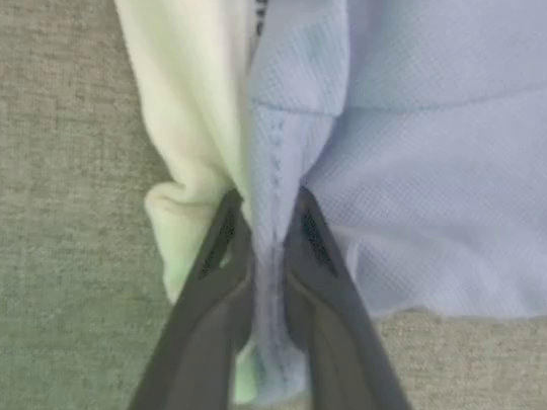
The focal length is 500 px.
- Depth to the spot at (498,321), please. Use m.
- 0.12m.
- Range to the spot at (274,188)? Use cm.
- 9cm.
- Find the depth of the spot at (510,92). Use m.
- 0.10m.
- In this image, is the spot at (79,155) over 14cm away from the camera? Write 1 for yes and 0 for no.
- 0
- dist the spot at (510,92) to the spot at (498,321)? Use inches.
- 2in.
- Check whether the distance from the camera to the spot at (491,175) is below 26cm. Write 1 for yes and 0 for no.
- 1
